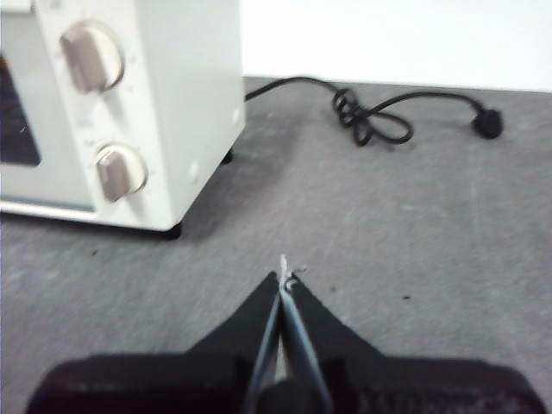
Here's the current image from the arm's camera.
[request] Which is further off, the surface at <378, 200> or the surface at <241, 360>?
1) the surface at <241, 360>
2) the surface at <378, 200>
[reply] 2
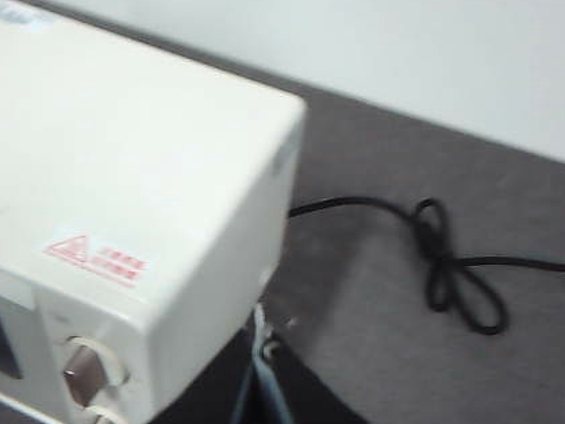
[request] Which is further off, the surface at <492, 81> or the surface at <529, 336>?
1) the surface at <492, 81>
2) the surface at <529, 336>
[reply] 1
